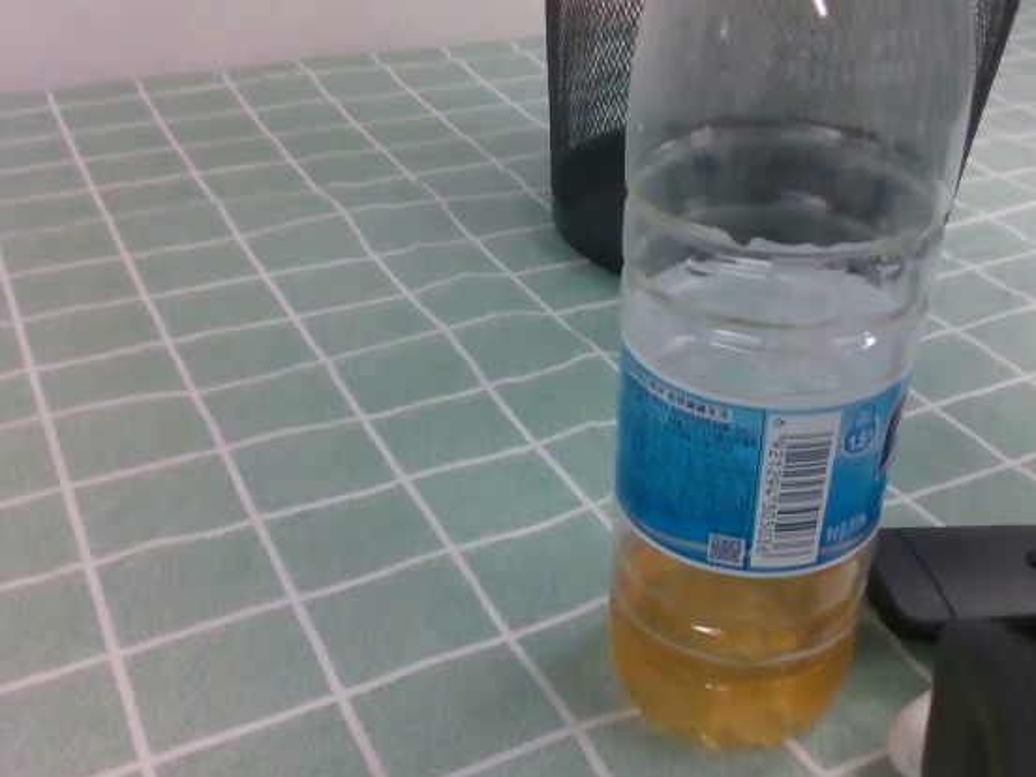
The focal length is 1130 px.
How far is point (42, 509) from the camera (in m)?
0.35
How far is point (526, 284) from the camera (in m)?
0.47
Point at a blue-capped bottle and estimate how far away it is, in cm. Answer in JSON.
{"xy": [770, 376], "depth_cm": 21.7}
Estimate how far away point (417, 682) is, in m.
0.30
